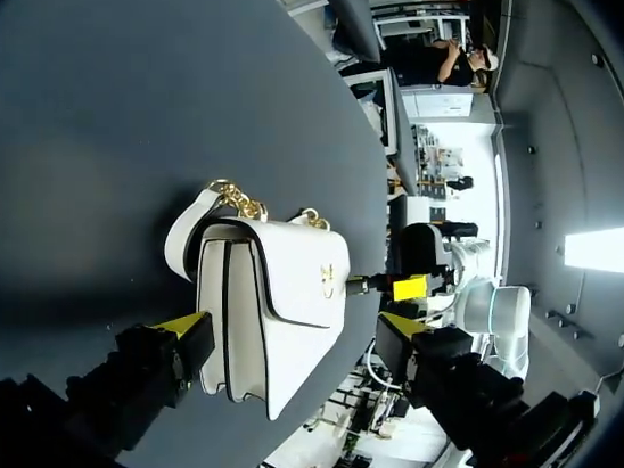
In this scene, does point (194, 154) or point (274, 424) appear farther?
point (274, 424)

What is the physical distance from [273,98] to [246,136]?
7.2 cm

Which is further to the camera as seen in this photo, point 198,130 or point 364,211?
point 364,211

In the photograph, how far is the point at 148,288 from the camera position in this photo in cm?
13.2

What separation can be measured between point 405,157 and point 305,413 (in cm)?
167.0

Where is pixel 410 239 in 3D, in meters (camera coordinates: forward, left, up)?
(0.360, -0.156, -0.009)

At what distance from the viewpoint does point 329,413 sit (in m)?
2.617

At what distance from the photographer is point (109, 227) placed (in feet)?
0.350

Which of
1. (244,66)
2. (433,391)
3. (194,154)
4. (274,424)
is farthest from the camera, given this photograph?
(274,424)

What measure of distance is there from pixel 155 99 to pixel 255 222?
4.58 inches

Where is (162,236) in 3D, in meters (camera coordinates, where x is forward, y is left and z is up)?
(0.142, 0.101, -0.002)

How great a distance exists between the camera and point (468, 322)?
389mm

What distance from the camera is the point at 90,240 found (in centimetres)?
9.5

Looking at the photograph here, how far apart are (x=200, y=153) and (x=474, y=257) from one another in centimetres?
46.9

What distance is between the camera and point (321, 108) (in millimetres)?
350

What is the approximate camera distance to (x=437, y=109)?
4105mm

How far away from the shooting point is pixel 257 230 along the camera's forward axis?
126mm

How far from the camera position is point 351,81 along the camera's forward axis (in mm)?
1548

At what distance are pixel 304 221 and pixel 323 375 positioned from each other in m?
0.314

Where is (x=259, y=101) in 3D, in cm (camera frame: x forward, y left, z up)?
(22.0, 5.3, 13.8)

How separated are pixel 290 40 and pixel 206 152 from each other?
23.8 centimetres

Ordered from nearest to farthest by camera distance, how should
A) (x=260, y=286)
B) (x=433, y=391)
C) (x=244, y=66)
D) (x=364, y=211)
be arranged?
1. (x=433, y=391)
2. (x=260, y=286)
3. (x=244, y=66)
4. (x=364, y=211)

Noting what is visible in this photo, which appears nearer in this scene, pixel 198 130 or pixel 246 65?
pixel 198 130
